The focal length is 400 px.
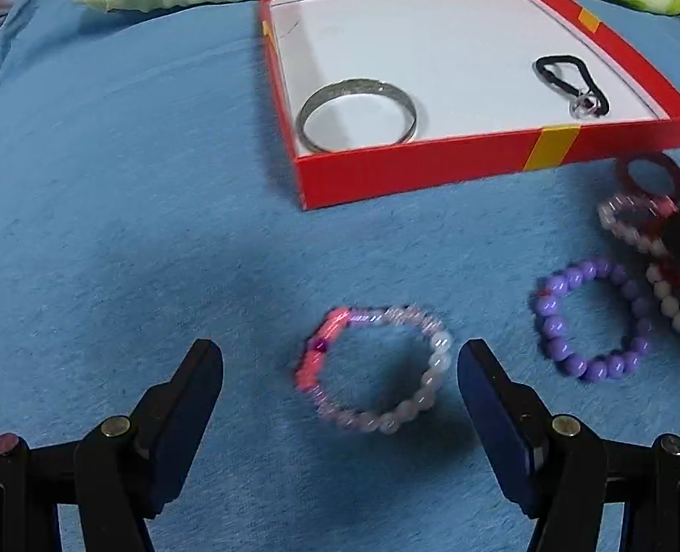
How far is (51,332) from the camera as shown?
157 mm

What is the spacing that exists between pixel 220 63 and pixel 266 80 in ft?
0.17

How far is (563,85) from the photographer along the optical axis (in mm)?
208

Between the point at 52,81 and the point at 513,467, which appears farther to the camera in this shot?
the point at 52,81

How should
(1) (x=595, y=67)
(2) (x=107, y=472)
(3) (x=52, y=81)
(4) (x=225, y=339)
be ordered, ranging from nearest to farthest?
(2) (x=107, y=472), (4) (x=225, y=339), (1) (x=595, y=67), (3) (x=52, y=81)

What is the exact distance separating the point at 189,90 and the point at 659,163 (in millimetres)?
314

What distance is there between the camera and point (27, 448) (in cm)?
6.4

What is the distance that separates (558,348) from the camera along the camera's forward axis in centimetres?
13.6

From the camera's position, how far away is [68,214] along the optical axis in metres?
0.19

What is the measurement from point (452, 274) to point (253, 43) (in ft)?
0.78

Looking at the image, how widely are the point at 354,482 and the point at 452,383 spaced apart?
0.05 metres

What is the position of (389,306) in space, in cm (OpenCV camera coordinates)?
(1.9, 1.2, 15.5)

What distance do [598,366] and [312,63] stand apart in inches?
9.46

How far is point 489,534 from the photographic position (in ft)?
0.38

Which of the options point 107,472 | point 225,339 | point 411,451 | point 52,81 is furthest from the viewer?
point 52,81

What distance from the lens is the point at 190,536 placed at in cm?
11.9

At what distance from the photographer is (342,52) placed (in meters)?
0.24

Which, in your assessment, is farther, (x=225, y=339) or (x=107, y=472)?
(x=225, y=339)

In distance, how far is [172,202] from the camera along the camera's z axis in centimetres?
18.9

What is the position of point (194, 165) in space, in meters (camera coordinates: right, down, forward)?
(-0.079, -0.059, 0.202)

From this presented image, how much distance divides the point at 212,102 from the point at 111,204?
0.09 meters

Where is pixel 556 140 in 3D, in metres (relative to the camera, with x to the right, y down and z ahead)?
(0.105, -0.063, 0.166)

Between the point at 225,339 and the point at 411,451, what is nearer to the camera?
the point at 411,451
